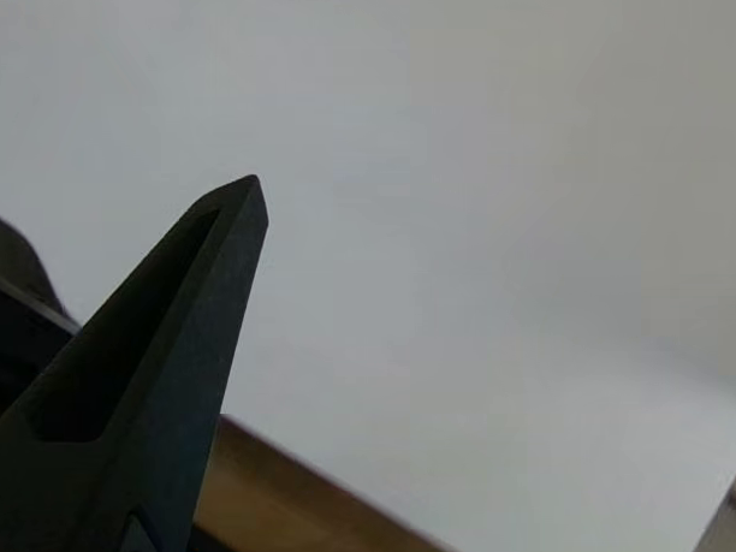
The point at (555,226) sits 0.488 meters from the camera.
The point at (631,16) sits 0.500 meters from the camera.
The point at (411,31) sits 0.476 meters from the camera.
The point at (149,338) sits 0.102 meters from the camera.
